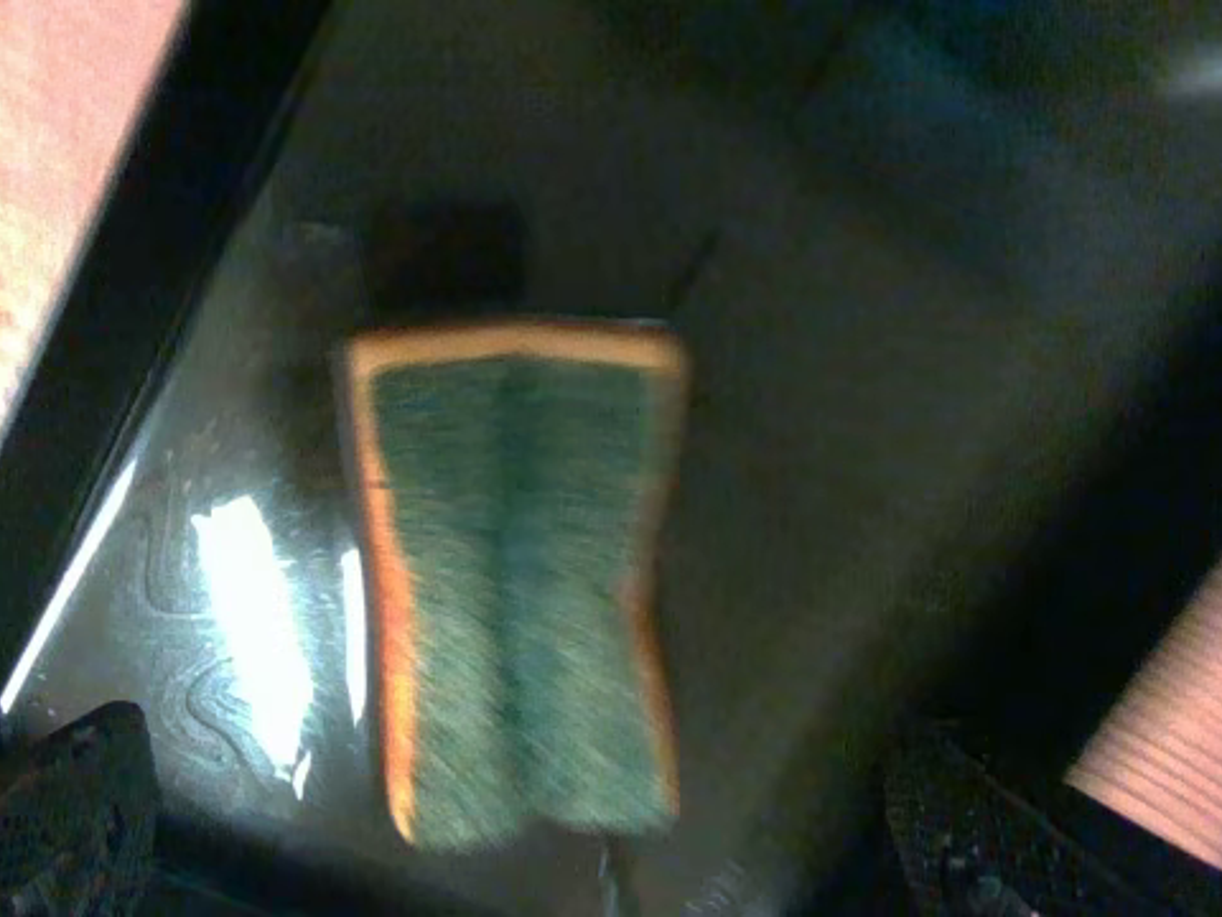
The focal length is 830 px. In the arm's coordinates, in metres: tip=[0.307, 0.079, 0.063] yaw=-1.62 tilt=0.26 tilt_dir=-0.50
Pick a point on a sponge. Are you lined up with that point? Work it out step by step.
Sponge: at (518, 587)
Where the gripper would land: (487, 602)
Gap right in the picture ~ 0.006 m
Gap up in the picture ~ 0.003 m
Picture right, in the arm's axes = (cos(yaw), sin(yaw)) = (cos(-1.62), sin(-1.62)) = (-0.049, -0.999)
Picture up, in the arm's axes = (-sin(yaw), cos(yaw)) = (0.999, -0.049)
Move = gap right * picture right + gap up * picture up = 0.006 * (-0.049, -0.999) + 0.003 * (0.999, -0.049) = (0.003, -0.006) m
Target = tip + move = (0.307, 0.079) + (0.003, -0.006) = (0.310, 0.073) m
Distance to move = sqrt(0.003**2 + (-0.006)**2) = 0.007 m
Lined up (within 0.02 m)? 0.007 < 0.02, so yes
